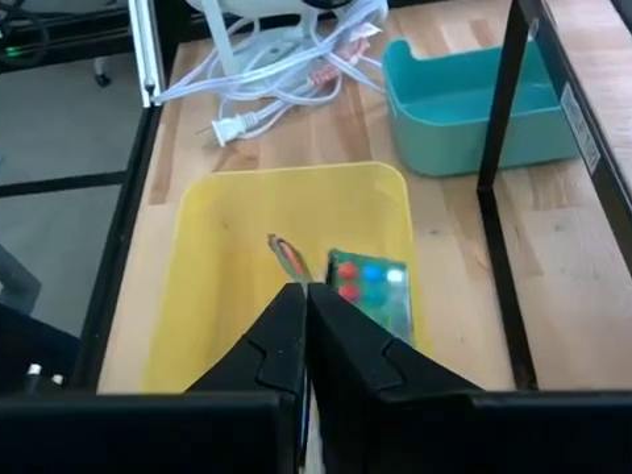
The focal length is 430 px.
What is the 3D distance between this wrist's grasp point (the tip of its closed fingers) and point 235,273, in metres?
0.171

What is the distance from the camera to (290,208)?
10.28 inches

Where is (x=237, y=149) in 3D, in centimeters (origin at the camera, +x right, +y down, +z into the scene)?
(-6.5, -7.2, 35.0)

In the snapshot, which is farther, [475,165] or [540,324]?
[475,165]

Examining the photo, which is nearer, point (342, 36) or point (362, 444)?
point (362, 444)

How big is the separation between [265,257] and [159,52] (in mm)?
254

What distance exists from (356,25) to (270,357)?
355 mm

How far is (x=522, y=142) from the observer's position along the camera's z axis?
0.968 feet

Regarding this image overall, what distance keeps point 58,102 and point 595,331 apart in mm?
1937

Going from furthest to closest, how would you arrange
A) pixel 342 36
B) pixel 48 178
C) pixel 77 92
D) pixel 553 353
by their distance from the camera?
pixel 77 92 > pixel 48 178 > pixel 342 36 > pixel 553 353

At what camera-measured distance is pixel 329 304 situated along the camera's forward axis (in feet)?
0.301

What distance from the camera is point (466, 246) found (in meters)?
0.284

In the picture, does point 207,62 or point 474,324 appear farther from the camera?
point 207,62

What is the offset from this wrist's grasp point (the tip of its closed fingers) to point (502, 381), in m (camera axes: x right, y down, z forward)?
(0.097, 0.057, 0.124)

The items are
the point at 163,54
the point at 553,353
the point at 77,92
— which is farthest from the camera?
the point at 77,92

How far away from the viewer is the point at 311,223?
0.878ft

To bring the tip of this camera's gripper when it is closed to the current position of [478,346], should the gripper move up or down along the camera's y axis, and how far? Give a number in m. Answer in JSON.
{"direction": "down", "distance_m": 0.042}

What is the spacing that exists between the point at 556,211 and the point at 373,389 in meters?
0.278

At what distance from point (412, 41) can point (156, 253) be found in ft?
1.016

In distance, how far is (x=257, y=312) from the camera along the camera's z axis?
10.35 inches

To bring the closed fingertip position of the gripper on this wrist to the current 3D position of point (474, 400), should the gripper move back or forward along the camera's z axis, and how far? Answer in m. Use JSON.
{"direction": "back", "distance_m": 0.071}

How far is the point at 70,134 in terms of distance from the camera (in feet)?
4.934

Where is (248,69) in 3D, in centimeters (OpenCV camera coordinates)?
(-5.8, -14.2, 35.8)

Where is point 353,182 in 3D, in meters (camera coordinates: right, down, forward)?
(0.021, -0.031, 0.249)

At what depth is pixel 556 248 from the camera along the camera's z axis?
0.278 meters

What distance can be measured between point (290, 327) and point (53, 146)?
5.668 feet

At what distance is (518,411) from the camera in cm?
3.6
